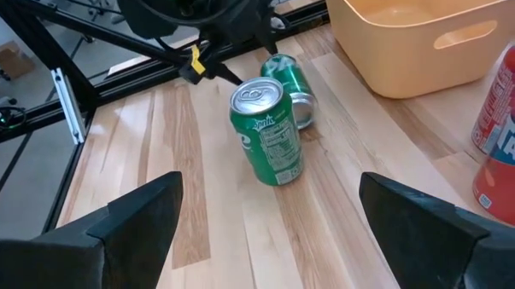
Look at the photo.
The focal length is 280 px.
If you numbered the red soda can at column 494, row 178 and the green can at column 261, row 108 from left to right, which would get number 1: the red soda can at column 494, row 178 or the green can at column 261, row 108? the green can
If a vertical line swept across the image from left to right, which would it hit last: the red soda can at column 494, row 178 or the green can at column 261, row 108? the red soda can
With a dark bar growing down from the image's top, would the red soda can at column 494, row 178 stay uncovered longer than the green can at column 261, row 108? yes
